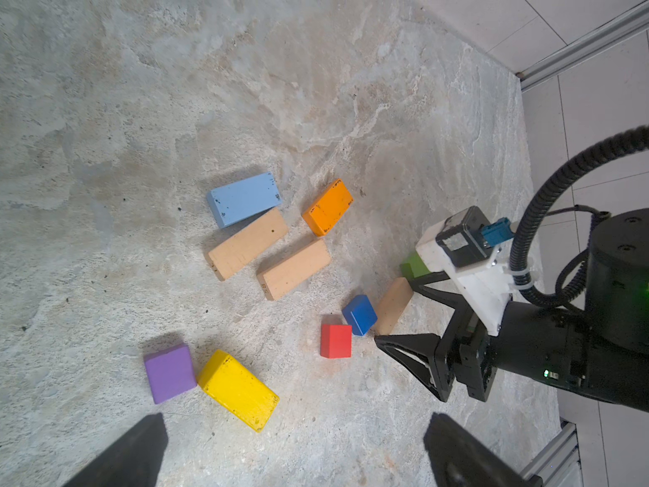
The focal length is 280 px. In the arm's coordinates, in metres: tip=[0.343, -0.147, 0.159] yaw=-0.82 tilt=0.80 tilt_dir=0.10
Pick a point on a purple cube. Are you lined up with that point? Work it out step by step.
Purple cube: pixel (169, 373)
Going straight down, the gripper lands at: (192, 362)
Offset right in the picture: about -0.019 m
Offset up in the picture: about -0.003 m
Picture right, in the arm's axes = (cos(yaw), sin(yaw)) = (cos(-0.82), sin(-0.82)) = (0.682, -0.731)
Picture up, in the arm's axes = (-sin(yaw), cos(yaw)) = (0.731, 0.682)
Move = offset right * picture right + offset up * picture up = -0.019 * (0.682, -0.731) + (-0.003) * (0.731, 0.682) = (-0.015, 0.012) m
Target = tip + move = (0.343, -0.147) + (-0.015, 0.012) = (0.328, -0.135) m
Distance to move = sqrt((-0.015)^2 + 0.012^2) = 0.019 m
Lined up (within 0.02 m)? 0.019 < 0.02, so yes
